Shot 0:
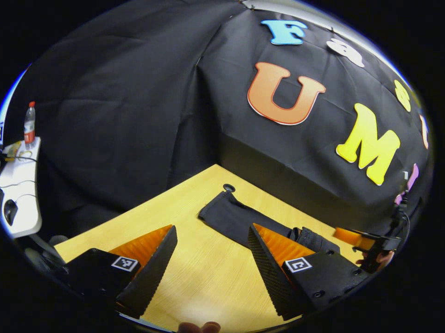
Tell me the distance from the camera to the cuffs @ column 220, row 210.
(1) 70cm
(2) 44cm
2
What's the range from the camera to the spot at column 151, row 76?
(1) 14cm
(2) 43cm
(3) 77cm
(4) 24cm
2
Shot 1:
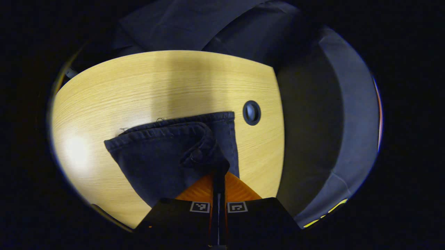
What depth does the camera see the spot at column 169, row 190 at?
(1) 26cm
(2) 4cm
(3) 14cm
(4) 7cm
3
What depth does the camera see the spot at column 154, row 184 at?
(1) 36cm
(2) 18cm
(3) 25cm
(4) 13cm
4
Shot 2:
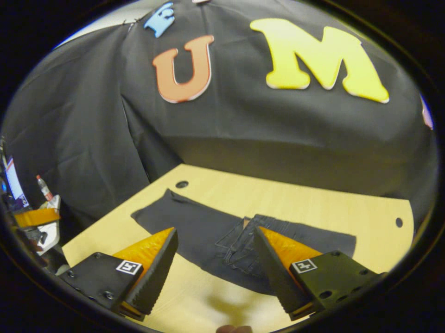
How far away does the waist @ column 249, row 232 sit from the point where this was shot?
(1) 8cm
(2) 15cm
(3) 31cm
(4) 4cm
3
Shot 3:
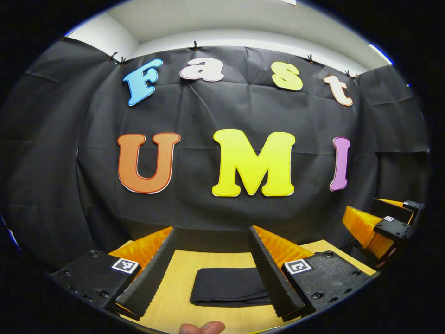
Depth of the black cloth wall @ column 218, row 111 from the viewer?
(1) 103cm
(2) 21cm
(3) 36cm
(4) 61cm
4
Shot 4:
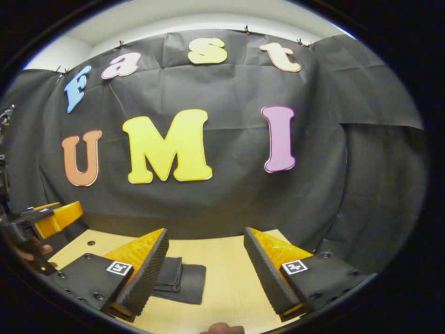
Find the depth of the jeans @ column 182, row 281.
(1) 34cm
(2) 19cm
1
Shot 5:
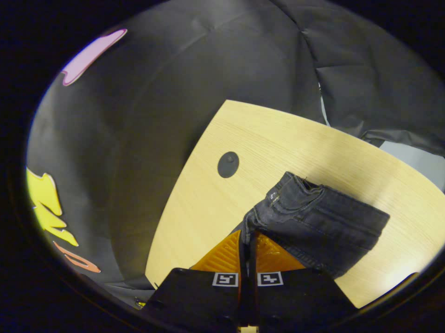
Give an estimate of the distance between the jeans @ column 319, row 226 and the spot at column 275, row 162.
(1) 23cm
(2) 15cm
2
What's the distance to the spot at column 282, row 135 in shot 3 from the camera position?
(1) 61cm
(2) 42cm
1
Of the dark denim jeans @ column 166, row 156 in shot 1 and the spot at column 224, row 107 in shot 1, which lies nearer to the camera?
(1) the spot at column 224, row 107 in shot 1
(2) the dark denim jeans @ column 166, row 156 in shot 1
2
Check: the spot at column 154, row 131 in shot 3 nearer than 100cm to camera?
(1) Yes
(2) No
1
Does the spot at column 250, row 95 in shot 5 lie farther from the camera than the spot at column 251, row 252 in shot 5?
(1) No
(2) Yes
2
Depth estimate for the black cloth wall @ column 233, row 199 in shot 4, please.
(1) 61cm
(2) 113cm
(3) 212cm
1
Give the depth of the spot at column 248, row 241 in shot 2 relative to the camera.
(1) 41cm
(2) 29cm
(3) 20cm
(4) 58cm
2
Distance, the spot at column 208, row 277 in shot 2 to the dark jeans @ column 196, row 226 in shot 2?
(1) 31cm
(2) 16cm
2
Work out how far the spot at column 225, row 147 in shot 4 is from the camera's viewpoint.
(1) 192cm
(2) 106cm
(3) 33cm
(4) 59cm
4
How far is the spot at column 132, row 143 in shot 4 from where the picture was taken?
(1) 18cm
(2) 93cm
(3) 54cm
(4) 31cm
3
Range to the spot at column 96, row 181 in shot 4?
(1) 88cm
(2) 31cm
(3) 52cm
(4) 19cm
3
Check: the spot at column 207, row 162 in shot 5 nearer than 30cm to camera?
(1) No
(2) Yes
1
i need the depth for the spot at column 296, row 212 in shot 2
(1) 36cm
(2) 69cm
1
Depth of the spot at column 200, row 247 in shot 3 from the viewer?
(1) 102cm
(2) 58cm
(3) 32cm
2
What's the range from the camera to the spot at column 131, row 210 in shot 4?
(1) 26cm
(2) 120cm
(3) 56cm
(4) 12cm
3
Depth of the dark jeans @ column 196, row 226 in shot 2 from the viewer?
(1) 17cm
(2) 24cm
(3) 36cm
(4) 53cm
3
